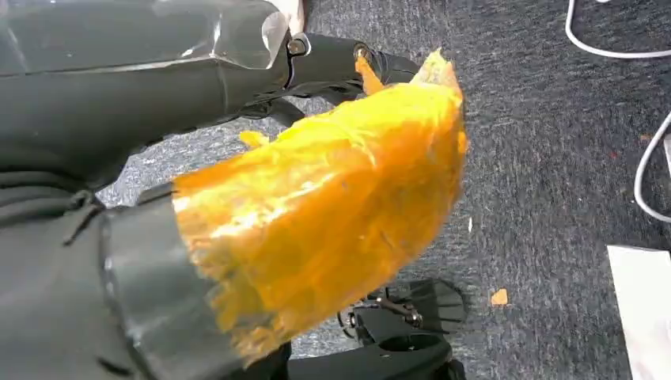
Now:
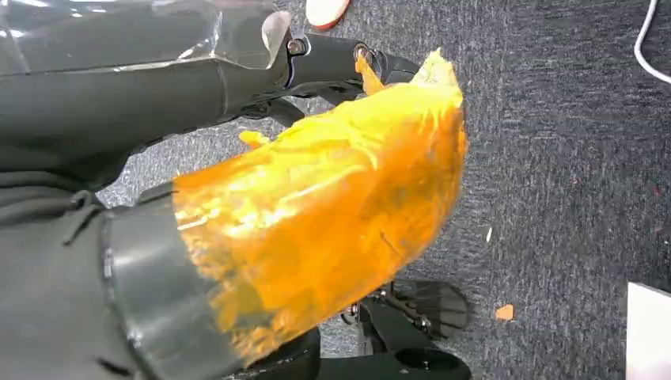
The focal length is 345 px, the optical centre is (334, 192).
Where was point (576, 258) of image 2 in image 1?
[555, 232]
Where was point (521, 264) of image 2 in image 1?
[505, 248]
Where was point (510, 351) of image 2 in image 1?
[512, 335]
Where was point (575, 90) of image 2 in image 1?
[522, 76]
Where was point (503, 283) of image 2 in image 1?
[492, 269]
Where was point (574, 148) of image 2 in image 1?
[531, 129]
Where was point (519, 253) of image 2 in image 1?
[502, 237]
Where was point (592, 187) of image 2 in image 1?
[555, 162]
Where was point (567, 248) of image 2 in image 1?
[545, 224]
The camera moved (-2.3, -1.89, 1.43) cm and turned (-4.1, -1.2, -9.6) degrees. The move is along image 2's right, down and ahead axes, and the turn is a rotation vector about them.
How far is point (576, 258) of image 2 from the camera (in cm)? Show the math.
Match in image 1: (555, 232)
Lens distortion: small
Corrected for the turn = (555, 232) rotated by (4.1, 1.2, 9.6) degrees = (555, 245)
Disparity in x = 555 - 576 = -21 px
Pixels from centre = 555 - 334 = 221 px
Depth = (focal length * move right - pixels from centre * move ahead) / disparity = (345 * (-2.3) - 221 * 1.43) / (-21) = (-793.5 - 316.03) / (-21) = -1109.53 / (-21) = 52.8 cm
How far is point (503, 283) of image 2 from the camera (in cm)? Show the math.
Match in image 1: (492, 269)
Lens distortion: small
Corrected for the turn = (492, 269) rotated by (4.1, 1.2, 9.6) degrees = (485, 270)
Disparity in x = 485 - 503 = -18 px
Pixels from centre = 485 - 334 = 151 px
Depth = (focal length * move right - pixels from centre * move ahead) / disparity = (345 * (-2.3) - 151 * 1.43) / (-18) = (-793.5 - 215.93) / (-18) = -1009.43 / (-18) = 56.1 cm
